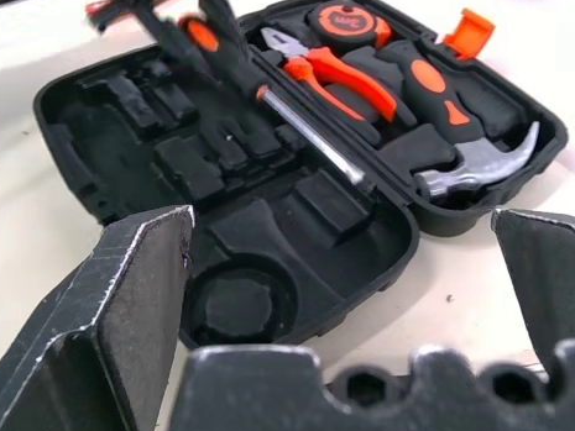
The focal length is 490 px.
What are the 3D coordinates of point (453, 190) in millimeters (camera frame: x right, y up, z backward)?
(99, 15, -291)

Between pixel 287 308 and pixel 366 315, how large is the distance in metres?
0.048

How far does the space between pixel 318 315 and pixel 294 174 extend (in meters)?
0.107

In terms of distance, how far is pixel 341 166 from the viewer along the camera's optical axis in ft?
0.973

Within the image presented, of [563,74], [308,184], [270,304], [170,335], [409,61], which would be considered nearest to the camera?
[170,335]

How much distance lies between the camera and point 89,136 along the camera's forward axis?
32.7 centimetres

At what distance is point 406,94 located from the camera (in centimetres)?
34.4

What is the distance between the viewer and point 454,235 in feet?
0.937

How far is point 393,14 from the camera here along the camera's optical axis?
40.2cm

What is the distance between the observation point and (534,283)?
86 mm

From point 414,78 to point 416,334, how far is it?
7.24 inches

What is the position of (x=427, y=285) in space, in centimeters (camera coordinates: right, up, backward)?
(7.9, -4.0, -27.6)

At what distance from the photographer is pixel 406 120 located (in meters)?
0.327

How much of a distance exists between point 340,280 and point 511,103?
191mm

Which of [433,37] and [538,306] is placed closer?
[538,306]

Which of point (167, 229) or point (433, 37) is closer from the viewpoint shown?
point (167, 229)

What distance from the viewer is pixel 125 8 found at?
32.3 cm

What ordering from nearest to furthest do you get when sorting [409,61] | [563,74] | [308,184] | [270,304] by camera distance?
[270,304] → [308,184] → [409,61] → [563,74]

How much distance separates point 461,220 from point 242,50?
18.1cm

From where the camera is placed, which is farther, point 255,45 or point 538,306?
point 255,45

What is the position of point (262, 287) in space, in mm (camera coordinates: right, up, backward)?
(-12, -36, -250)

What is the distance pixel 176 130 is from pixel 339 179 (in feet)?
0.389

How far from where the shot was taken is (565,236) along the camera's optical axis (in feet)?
0.246
